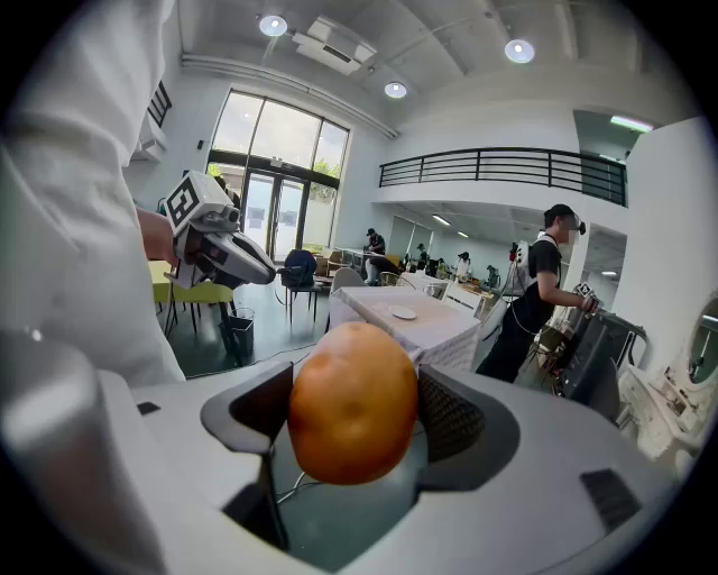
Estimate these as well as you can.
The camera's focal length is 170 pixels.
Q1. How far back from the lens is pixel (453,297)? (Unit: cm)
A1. 146.1 cm

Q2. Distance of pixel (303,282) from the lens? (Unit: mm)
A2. 2028 mm

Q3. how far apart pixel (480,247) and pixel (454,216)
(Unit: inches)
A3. 84.4 in

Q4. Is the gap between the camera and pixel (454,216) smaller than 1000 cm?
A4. Yep

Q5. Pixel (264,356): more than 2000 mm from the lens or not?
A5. Nope

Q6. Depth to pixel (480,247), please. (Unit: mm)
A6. 5897 mm

